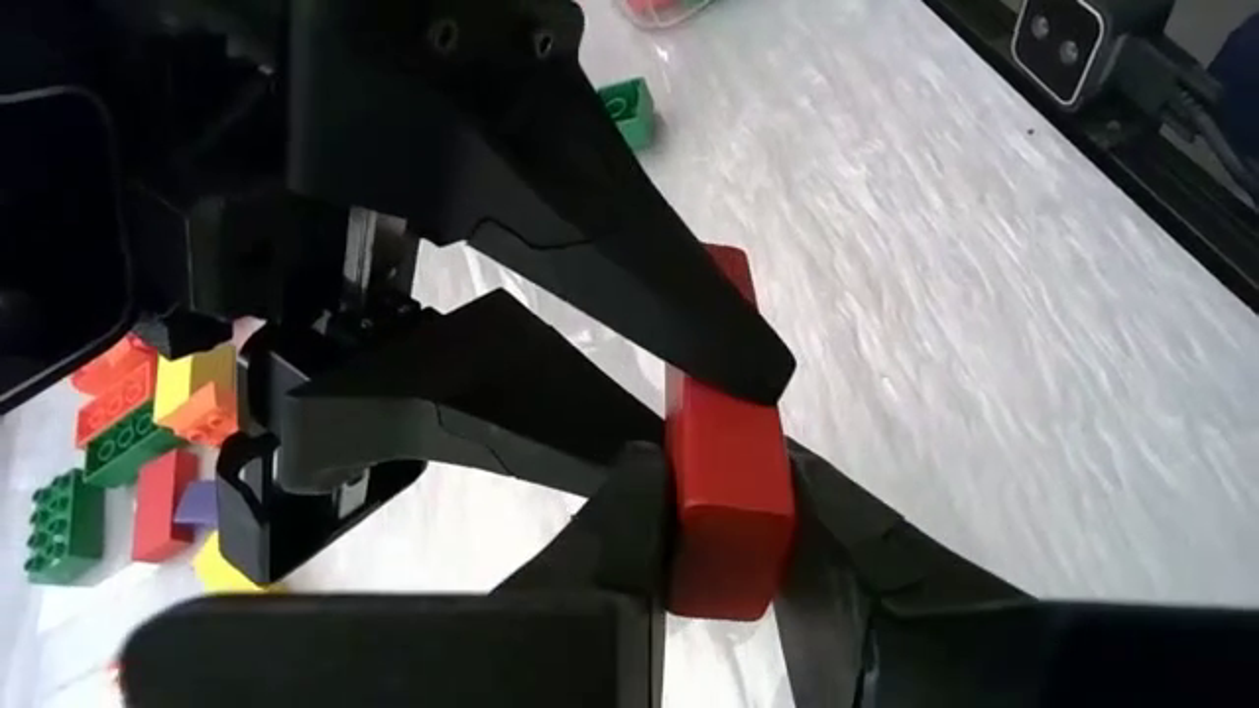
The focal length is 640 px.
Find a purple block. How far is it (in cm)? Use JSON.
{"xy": [199, 504], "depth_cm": 35.5}
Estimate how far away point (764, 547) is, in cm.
7.9
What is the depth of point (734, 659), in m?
0.24
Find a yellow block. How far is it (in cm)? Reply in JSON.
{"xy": [217, 370], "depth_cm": 39.6}
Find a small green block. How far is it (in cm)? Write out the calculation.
Pixel: (132, 441)
Edges: (86, 482), (156, 427)
Span in the image = sqrt((156 - 86)^2 + (482 - 427)^2) = 89 px
True span ≈ 5.4 cm
Distance from the camera = focal length * true span / span in the image = 640 * 5.4 / 89 = 38.8 cm
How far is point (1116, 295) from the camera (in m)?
0.24
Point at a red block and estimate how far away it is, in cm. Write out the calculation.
Pixel: (722, 431)
Edges: (731, 398), (731, 618)
Span in the image = 618 - 398 = 220 px
True span ≈ 3.1 cm
Distance from the camera = focal length * true span / span in the image = 640 * 3.1 / 220 = 9.0 cm
